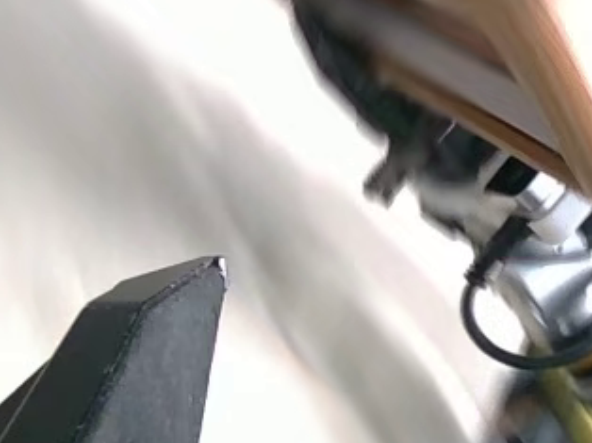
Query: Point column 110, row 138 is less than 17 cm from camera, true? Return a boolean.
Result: False
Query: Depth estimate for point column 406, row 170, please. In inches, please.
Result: 12.5 in
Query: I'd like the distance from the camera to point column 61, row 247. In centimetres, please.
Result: 28.4 cm
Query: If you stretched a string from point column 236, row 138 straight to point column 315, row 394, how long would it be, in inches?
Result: 6.1 in
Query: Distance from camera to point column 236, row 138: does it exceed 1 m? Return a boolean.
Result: False
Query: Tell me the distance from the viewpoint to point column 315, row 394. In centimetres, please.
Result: 34.0 cm
